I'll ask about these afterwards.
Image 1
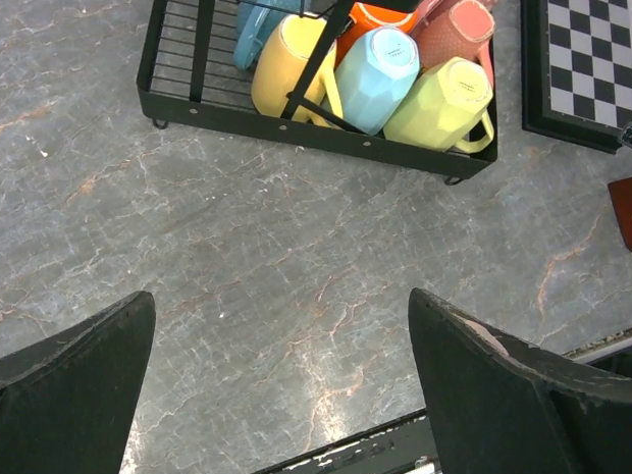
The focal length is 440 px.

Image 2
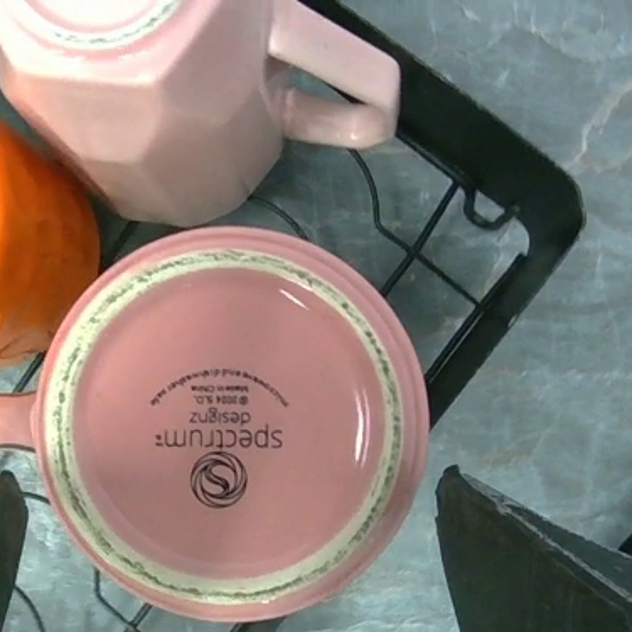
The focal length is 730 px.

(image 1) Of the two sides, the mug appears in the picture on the right.
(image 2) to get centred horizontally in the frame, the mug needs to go right.
